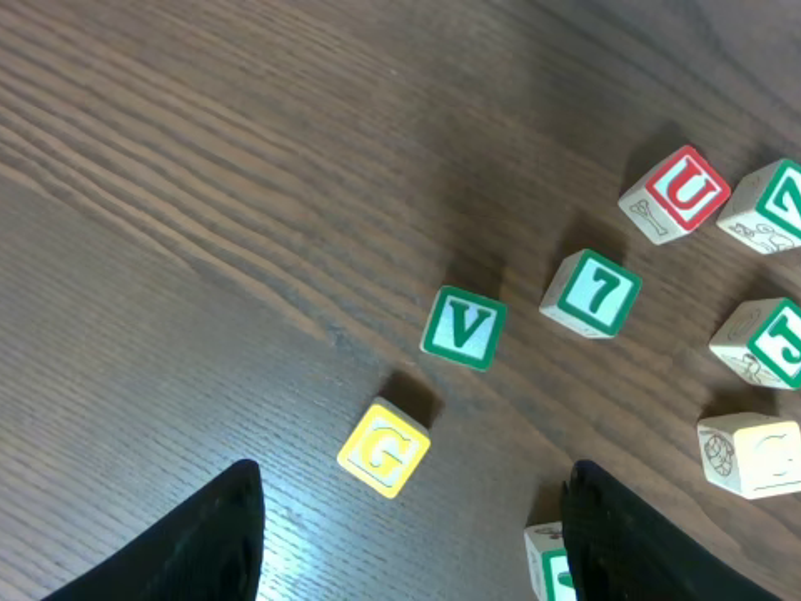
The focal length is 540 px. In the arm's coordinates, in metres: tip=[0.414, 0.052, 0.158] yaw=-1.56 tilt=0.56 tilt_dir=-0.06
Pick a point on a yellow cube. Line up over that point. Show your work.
Yellow cube: at (389, 443)
Where the gripper would land: (391, 413)
Error right in the picture ~ 0.000 m
Error up in the picture ~ -0.013 m
Picture right, in the arm's axes = (cos(yaw), sin(yaw)) = (cos(-1.56), sin(-1.56)) = (0.011, -1.000)
Picture up, in the arm's axes = (-sin(yaw), cos(yaw)) = (1.000, 0.011)
Move = error right * picture right + error up * picture up = 0.000 * (0.011, -1.000) + (-0.013) * (1.000, 0.011) = (-0.013, 0.000) m
Goal = tip + move = (0.414, 0.052) + (-0.013, 0.000) = (0.401, 0.052) m
Distance to move = sqrt((-0.013)**2 + 0.000**2) = 0.013 m
Lined up before moving (within 0.02 m)? 0.013 < 0.02, so yes
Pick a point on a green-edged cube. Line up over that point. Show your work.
Green-edged cube: at (466, 318)
Where the gripper would land: (391, 413)
Error right in the picture ~ 0.031 m
Error up in the picture ~ 0.041 m
Picture right, in the arm's axes = (cos(yaw), sin(yaw)) = (cos(-1.56), sin(-1.56)) = (0.011, -1.000)
Picture up, in the arm's axes = (-sin(yaw), cos(yaw)) = (1.000, 0.011)
Move = error right * picture right + error up * picture up = 0.031 * (0.011, -1.000) + 0.041 * (1.000, 0.011) = (0.041, -0.031) m
Goal = tip + move = (0.414, 0.052) + (0.041, -0.031) = (0.455, 0.021) m
Distance to move = sqrt(0.041**2 + (-0.031)**2) = 0.051 m
Lined up before moving (within 0.02 m)? 0.051 >= 0.02, so no
